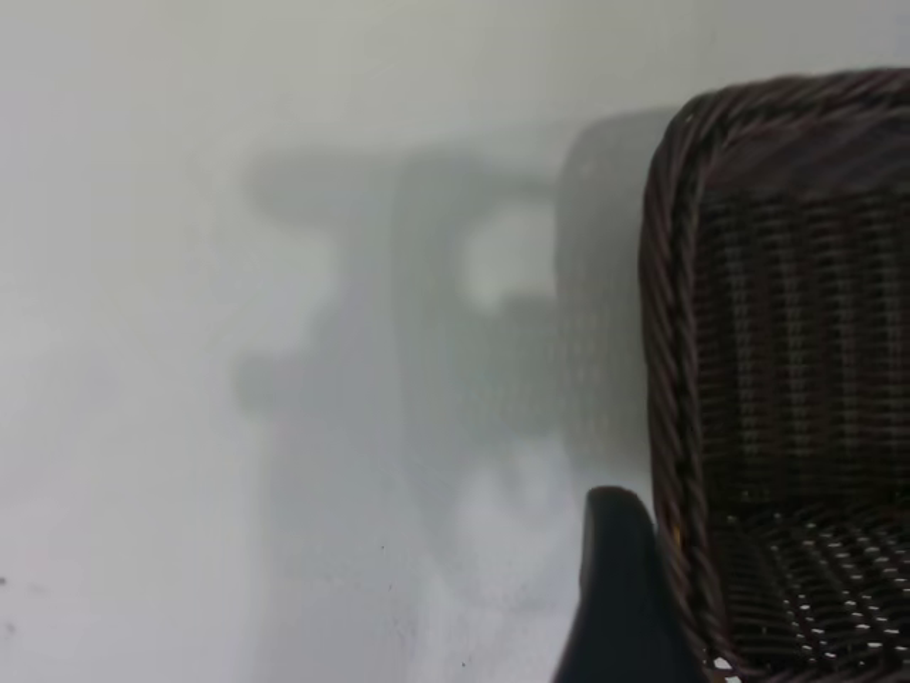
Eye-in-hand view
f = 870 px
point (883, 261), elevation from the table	0.7 inches
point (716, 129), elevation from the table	4.3 inches
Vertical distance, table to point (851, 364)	0.7 inches
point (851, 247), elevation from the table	0.6 inches
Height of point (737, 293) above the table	0.6 inches
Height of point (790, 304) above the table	0.6 inches
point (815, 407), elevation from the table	0.6 inches
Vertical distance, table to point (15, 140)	0.0 inches
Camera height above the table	14.3 inches
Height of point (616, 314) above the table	0.0 inches
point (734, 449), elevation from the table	0.6 inches
